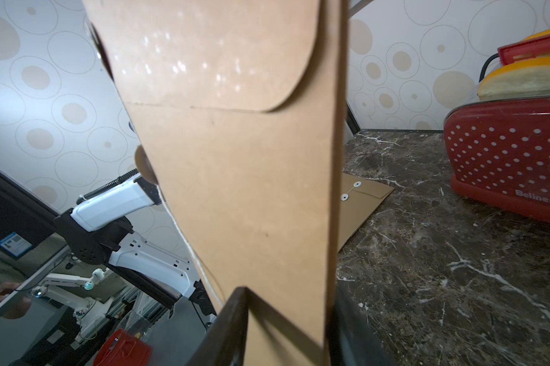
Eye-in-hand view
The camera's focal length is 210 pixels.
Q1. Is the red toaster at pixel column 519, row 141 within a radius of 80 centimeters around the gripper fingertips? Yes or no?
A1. Yes

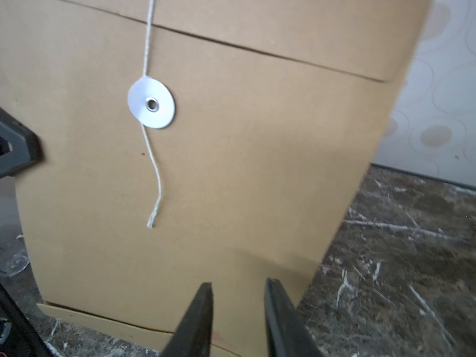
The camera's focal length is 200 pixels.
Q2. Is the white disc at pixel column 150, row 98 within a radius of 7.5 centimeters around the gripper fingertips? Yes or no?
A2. No

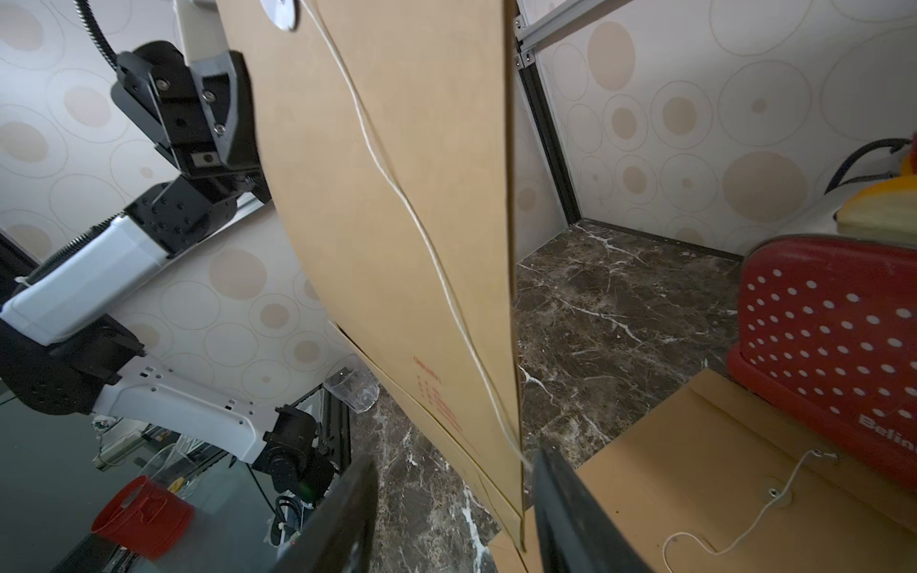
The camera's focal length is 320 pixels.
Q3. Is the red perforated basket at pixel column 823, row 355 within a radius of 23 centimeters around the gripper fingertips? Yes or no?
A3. No

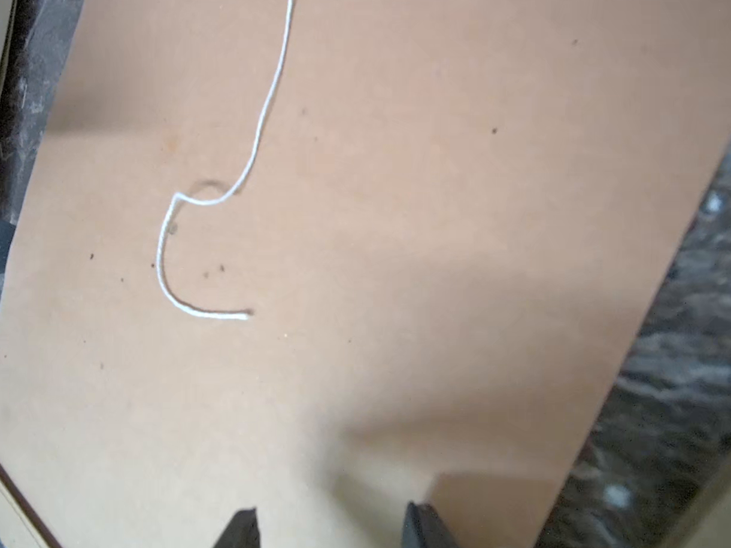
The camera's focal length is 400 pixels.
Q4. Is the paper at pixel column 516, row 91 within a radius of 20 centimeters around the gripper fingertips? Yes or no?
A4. Yes

